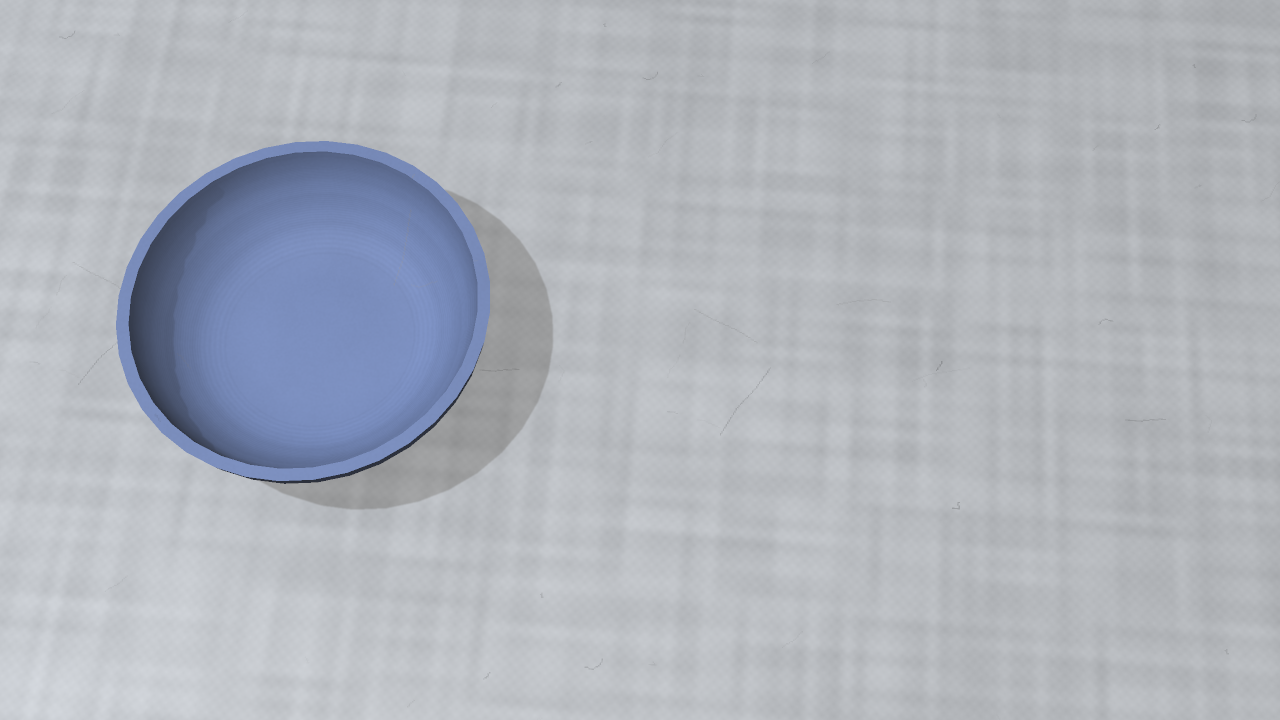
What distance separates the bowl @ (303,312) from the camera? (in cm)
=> 40.8
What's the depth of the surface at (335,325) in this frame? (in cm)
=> 40.7
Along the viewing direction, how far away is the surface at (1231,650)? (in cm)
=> 37.8
